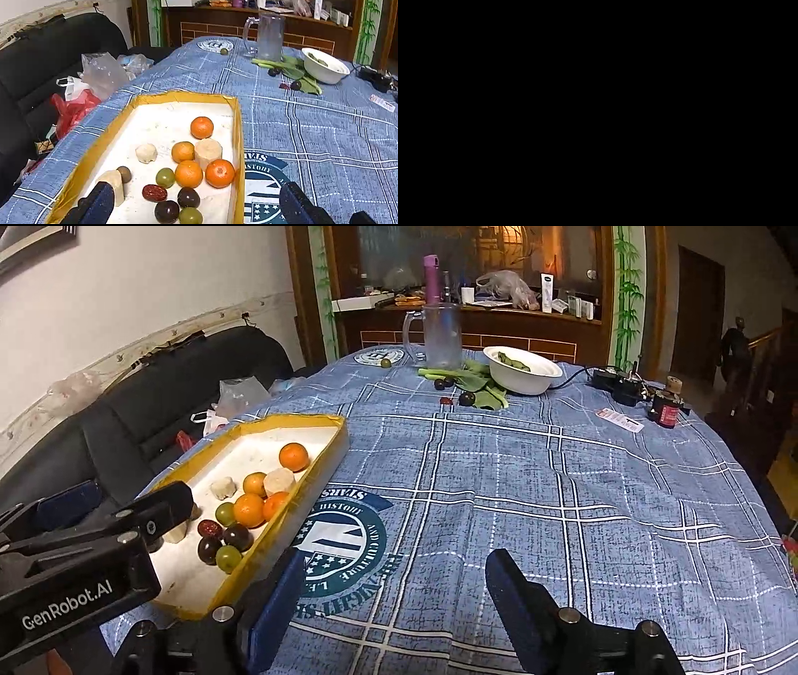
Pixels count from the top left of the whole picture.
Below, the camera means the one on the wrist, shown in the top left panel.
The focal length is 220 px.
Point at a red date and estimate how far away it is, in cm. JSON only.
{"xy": [154, 192], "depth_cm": 24.2}
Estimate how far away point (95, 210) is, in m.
0.086
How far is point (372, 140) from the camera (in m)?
0.327
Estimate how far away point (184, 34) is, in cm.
137.7
